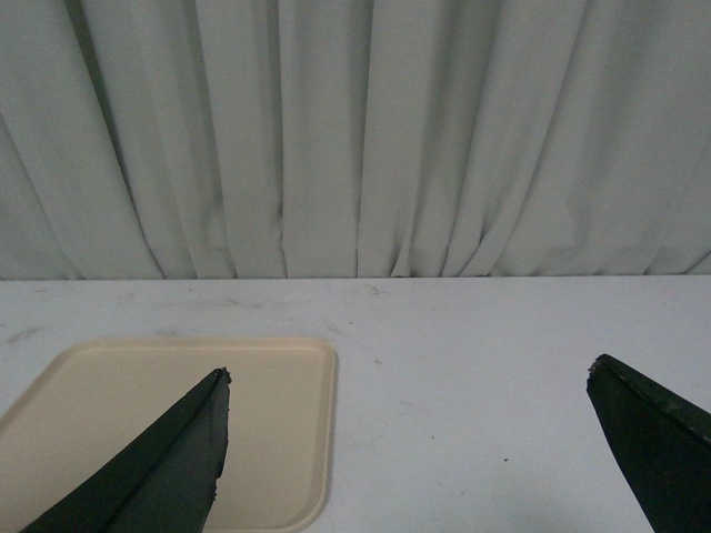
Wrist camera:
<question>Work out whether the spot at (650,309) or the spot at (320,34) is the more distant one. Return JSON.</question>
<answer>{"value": "spot at (650,309)"}</answer>
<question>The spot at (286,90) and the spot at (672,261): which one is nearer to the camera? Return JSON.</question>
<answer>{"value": "spot at (286,90)"}</answer>
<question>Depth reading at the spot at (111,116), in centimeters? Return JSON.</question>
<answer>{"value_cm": 49.6}</answer>
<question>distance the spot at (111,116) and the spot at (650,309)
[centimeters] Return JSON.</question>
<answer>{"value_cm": 70.0}</answer>
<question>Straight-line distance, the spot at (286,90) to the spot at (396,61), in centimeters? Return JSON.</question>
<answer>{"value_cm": 12.0}</answer>
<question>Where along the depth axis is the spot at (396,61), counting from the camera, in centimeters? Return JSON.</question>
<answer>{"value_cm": 45.1}</answer>
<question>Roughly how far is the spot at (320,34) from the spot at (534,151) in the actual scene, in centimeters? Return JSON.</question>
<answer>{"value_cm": 26.9}</answer>
